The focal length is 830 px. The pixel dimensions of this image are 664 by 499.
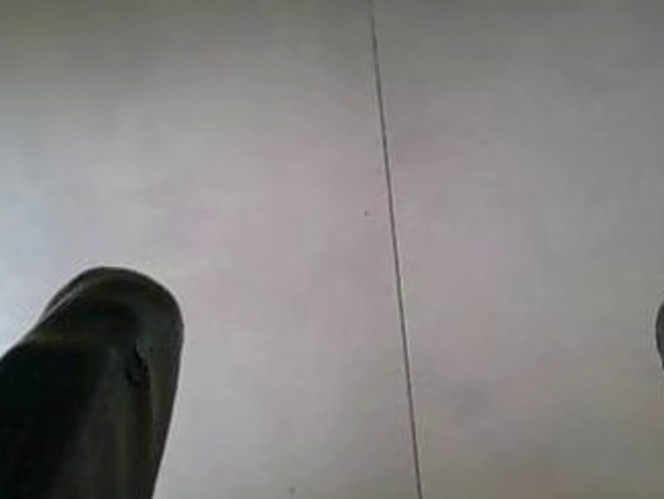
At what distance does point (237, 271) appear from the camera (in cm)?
66.3

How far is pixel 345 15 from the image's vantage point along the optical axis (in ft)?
2.175

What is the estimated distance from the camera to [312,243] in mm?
654

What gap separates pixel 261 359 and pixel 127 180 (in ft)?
0.597

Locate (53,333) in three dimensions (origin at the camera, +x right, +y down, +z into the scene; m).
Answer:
(-0.027, 0.008, 0.083)

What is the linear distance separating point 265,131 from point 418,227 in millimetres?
143

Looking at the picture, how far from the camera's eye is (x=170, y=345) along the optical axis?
0.319 ft

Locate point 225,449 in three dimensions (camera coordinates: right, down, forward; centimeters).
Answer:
(-8.3, 15.7, 65.5)

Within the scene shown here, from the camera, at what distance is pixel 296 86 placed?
66.5 cm

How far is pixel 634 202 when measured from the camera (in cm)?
61.6

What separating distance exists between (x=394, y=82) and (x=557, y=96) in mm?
125

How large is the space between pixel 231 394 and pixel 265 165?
0.182 meters

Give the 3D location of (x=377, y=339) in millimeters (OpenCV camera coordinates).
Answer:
(36, 70, 642)

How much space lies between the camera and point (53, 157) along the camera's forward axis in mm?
698

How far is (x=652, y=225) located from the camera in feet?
2.010

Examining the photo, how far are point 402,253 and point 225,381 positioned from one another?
6.78 inches

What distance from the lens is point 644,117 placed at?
2.029 feet

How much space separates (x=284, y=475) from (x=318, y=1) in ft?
1.230
